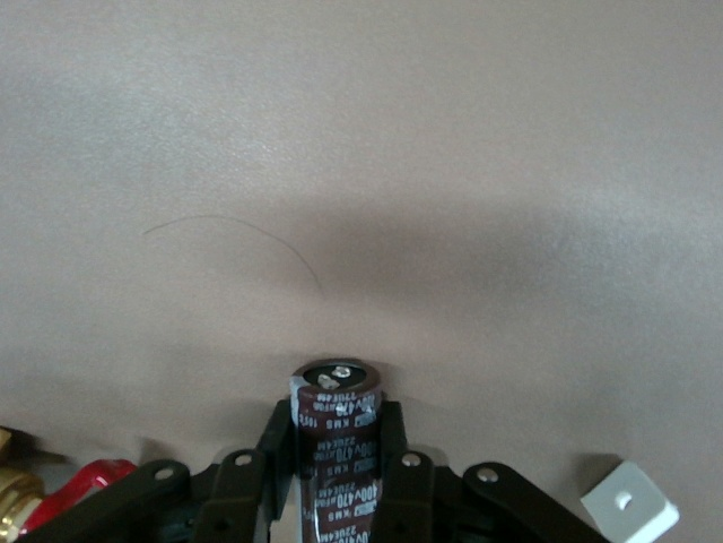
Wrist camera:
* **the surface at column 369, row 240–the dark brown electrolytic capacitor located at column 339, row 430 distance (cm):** 6.3
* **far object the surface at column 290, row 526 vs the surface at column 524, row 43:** surface at column 290, row 526
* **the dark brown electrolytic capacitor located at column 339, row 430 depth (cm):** 13.6
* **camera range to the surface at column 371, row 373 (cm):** 15.0
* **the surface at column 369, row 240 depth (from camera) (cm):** 15.1
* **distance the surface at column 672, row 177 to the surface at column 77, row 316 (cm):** 21.3
